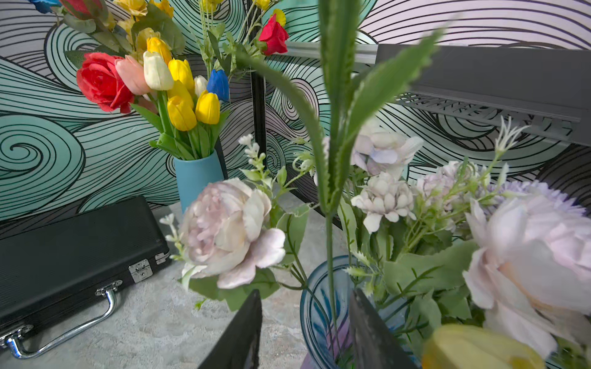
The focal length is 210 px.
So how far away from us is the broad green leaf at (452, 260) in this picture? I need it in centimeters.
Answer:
11.5 cm.
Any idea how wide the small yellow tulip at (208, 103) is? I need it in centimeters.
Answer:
3.3 cm.
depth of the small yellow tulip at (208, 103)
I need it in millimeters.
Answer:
305 mm.
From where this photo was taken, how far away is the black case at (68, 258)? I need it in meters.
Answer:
0.351 m.
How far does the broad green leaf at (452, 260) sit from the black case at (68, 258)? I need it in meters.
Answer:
0.540 m.
